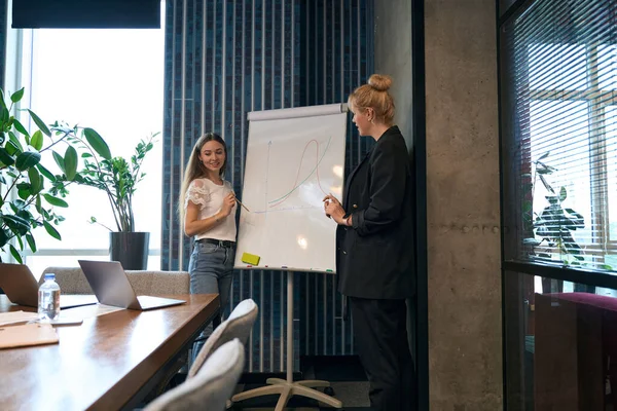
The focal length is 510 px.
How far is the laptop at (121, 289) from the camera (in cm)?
156.9
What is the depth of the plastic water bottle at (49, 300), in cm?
137.6
